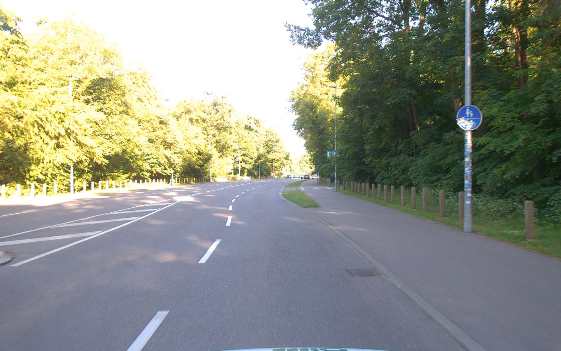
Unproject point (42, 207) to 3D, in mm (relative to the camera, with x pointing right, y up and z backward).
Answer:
(-10258, -1397, -19961)

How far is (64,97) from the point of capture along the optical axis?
35318 mm

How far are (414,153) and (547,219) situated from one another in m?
17.7

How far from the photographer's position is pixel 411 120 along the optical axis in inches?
1087

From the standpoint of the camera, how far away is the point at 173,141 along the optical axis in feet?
209

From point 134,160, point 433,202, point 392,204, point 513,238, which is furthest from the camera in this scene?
point 134,160

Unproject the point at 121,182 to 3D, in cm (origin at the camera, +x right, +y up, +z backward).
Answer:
(-1687, -98, -4868)

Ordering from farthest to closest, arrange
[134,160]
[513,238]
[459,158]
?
[134,160]
[459,158]
[513,238]

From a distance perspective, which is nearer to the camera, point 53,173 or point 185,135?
point 53,173

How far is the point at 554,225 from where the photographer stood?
11.1m

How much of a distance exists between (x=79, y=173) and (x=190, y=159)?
35.1 metres

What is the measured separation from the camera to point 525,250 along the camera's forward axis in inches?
347

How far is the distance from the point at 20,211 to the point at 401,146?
19894mm

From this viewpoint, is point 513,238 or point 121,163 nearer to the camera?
point 513,238

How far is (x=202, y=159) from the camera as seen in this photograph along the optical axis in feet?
258

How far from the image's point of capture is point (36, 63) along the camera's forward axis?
4630 centimetres

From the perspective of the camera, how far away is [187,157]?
69.0 m

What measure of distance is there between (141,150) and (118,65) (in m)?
11.0

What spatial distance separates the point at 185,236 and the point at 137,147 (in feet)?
135

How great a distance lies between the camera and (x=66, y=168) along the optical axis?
3785cm

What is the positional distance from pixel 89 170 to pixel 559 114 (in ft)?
129

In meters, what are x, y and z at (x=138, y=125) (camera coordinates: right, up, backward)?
(-15.61, 4.82, -50.17)

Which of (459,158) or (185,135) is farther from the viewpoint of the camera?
(185,135)
